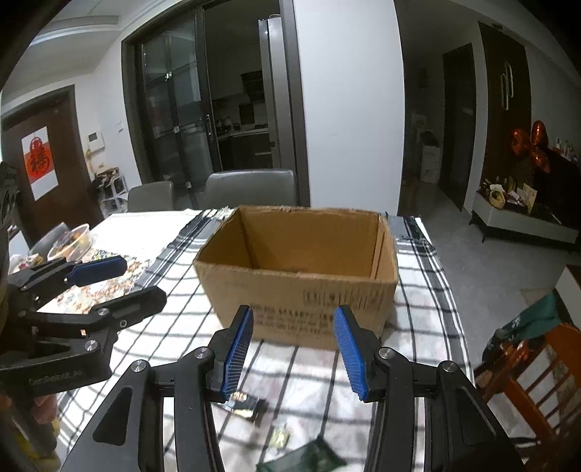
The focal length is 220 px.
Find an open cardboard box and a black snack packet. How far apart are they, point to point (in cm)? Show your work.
Open cardboard box: pixel (301, 283), depth ≈ 21.8 cm
Black snack packet: pixel (247, 405), depth ≈ 22.7 cm
Gap across the image ≈ 17.4 cm
Depth gap = 22.7 - 21.8 = 0.9 cm
Distance = √(gap across the image² + depth gap²) = √(17.4² + 0.9²) = 17.4 cm
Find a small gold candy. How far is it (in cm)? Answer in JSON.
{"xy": [281, 438], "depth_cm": 19.6}
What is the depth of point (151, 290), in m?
0.116
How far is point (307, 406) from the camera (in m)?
0.232
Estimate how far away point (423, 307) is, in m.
0.334
